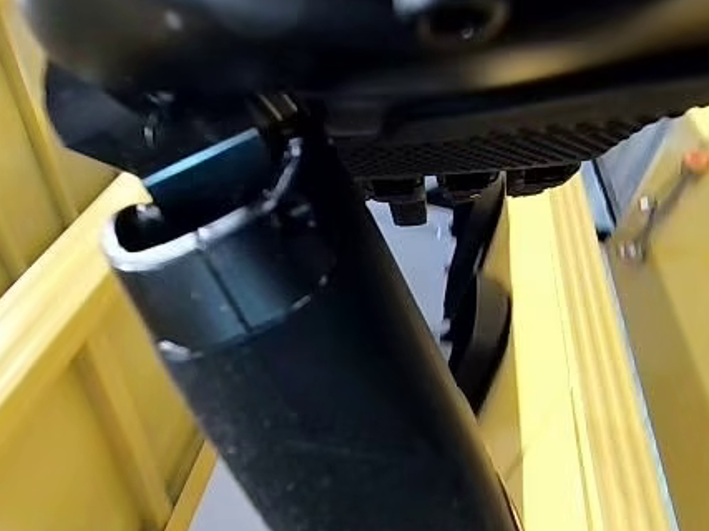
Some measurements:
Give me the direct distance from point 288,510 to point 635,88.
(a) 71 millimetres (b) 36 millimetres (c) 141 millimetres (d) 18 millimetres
a
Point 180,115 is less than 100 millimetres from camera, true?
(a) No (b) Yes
b
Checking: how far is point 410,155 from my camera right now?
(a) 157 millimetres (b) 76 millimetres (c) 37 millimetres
b
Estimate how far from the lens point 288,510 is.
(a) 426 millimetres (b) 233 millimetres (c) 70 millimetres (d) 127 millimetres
c
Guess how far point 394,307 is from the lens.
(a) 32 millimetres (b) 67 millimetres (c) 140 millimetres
b
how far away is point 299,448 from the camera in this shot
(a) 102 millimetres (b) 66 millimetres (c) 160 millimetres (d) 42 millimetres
b
